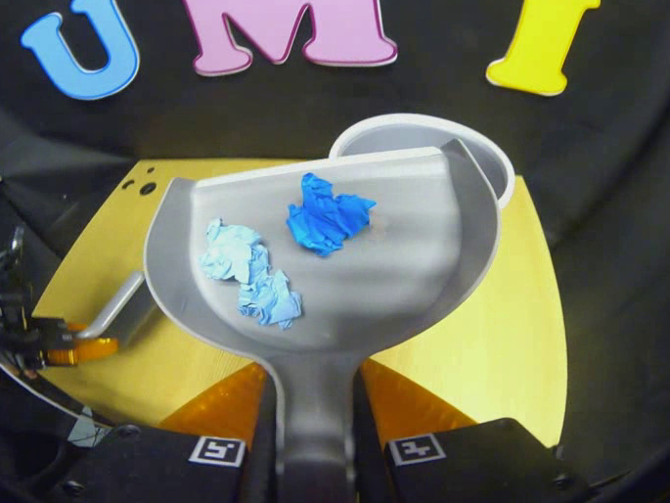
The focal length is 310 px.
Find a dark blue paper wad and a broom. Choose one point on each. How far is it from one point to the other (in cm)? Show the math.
Dark blue paper wad: pixel (328, 216), depth: about 18.7 cm
Broom: pixel (120, 309), depth: about 33.8 cm
Offset in the image plane: about 28.4 cm
Depth offset = 33.8 - 18.7 = 15.1 cm
Straight-line distance = sqrt(offset in the image plane^2 + depth offset^2) = sqrt(28.4^2 + 15.1^2) = 32.2 cm
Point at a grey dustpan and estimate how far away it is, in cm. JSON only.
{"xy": [403, 255], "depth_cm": 17.1}
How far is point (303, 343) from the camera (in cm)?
15.6
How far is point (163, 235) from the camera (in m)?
0.185
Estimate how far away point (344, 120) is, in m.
0.571
